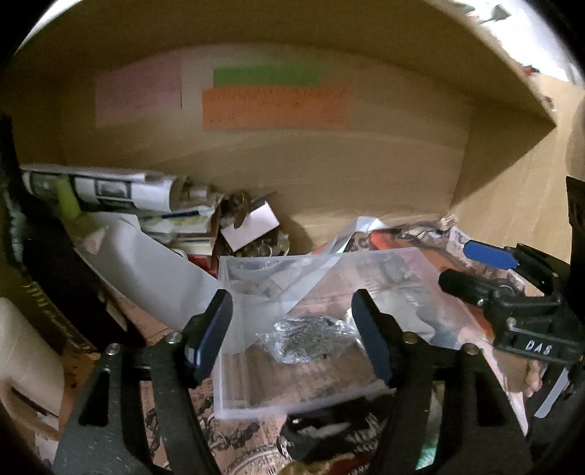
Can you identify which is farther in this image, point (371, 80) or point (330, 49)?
point (371, 80)

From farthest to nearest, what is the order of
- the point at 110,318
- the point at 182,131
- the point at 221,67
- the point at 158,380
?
the point at 182,131 > the point at 221,67 > the point at 110,318 > the point at 158,380

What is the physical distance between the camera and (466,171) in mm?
376

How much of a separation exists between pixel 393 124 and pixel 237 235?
0.31 metres

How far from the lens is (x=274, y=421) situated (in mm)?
156

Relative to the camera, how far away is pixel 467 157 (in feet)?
1.20

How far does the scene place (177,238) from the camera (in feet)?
0.73

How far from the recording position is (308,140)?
1.018ft

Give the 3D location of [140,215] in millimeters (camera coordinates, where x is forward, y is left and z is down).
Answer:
(191, 155, -21)

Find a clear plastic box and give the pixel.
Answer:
(234, 394)

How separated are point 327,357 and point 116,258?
0.24 metres

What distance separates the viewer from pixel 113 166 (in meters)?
0.25

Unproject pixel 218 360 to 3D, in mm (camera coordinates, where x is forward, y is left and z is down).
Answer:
(136, 52, 88)

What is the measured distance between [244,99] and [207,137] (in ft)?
0.24

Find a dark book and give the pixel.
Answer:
(48,277)

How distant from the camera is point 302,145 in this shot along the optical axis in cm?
31.4

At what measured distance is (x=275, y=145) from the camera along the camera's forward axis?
305 mm

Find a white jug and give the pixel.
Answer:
(29, 356)

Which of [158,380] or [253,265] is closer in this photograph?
[158,380]
